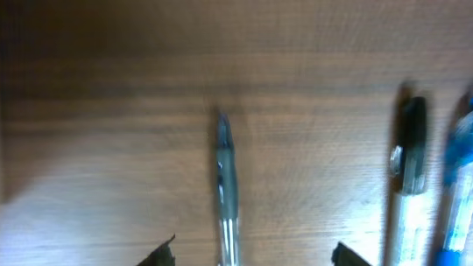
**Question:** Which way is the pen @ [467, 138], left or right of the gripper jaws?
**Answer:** right

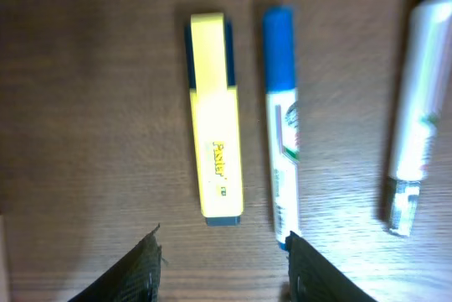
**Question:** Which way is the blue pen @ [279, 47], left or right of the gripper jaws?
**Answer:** right

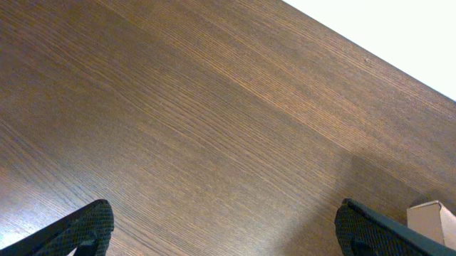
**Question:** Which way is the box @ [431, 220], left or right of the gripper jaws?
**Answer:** right

